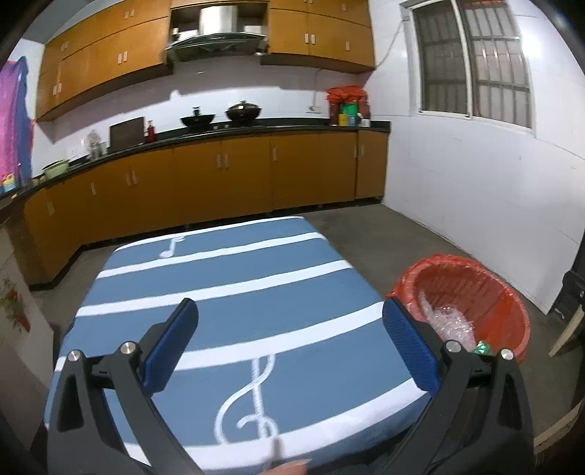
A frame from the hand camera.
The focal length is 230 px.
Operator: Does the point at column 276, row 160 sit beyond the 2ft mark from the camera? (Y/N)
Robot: Y
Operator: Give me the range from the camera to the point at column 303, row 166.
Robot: 5.9ft
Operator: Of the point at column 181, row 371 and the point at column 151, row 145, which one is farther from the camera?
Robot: The point at column 151, row 145
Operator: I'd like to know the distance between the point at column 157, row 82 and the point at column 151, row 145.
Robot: 2.9ft
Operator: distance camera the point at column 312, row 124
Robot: 7.2ft
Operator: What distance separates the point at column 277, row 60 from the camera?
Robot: 5.4ft
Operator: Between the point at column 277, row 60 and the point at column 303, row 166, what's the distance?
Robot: 3.7ft
